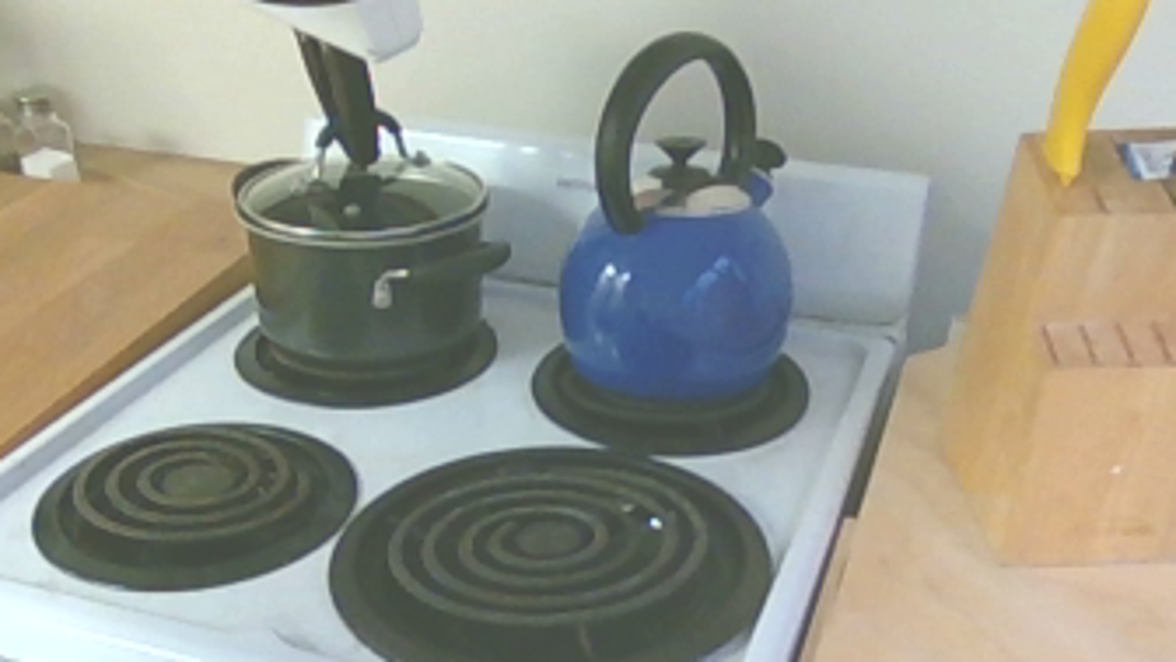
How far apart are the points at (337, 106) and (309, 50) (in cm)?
3.8
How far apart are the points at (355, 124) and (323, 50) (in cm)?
5.2
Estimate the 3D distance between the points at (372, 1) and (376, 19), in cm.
1.0
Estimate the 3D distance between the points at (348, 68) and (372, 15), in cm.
9.6
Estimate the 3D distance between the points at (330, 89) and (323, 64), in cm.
1.7
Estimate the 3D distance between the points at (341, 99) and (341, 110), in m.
0.010
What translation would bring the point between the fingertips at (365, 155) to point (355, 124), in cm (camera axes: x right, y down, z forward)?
-0.3, -1.2, -3.1
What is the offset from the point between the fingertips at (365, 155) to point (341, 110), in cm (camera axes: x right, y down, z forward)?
-1.1, -1.9, -3.6
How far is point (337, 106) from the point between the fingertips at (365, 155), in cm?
4.3
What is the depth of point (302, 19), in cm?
84.0
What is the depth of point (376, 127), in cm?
90.5
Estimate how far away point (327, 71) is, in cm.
87.2
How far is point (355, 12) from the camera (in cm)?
76.8
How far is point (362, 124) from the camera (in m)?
0.897
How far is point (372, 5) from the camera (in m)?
0.769
